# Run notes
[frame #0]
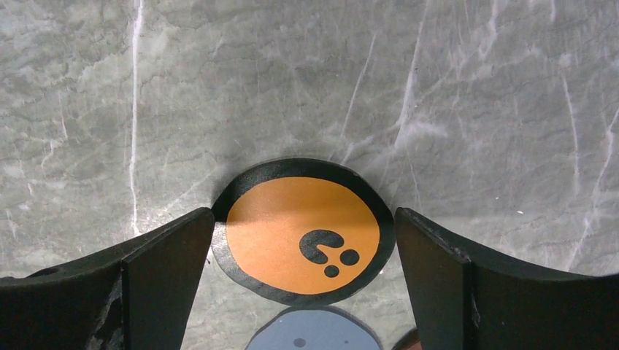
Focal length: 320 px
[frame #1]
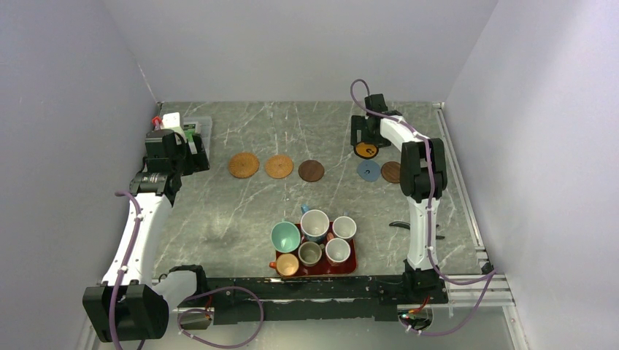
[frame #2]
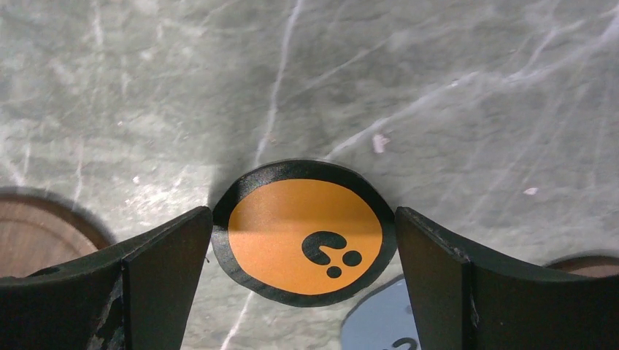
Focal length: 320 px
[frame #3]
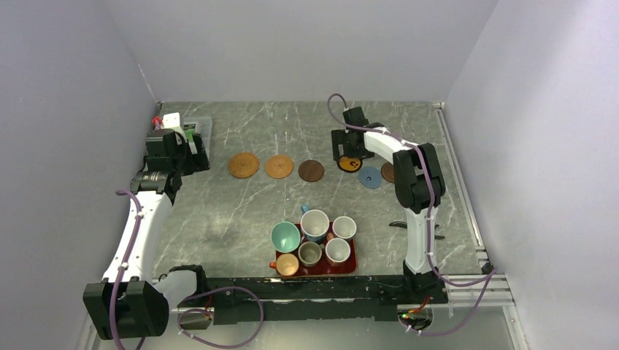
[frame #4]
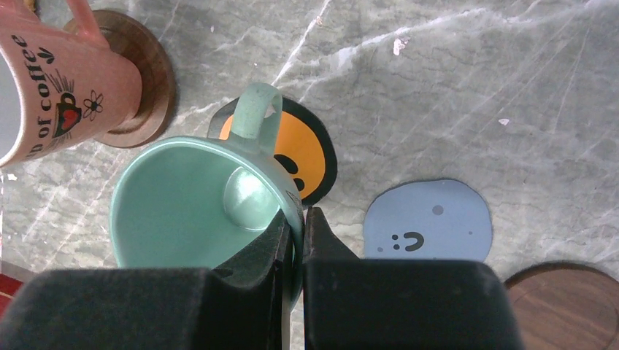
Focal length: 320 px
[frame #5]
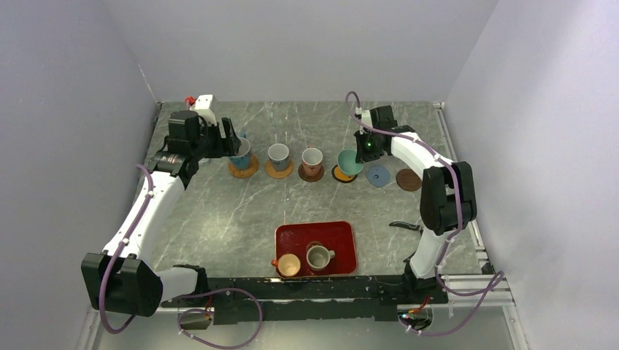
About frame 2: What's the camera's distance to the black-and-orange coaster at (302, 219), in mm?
152 mm

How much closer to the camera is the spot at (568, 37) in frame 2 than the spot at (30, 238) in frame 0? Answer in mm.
38 mm

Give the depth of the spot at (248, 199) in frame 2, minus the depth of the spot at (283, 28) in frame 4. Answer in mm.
-42 mm

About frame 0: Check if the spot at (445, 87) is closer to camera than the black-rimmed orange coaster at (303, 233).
Yep

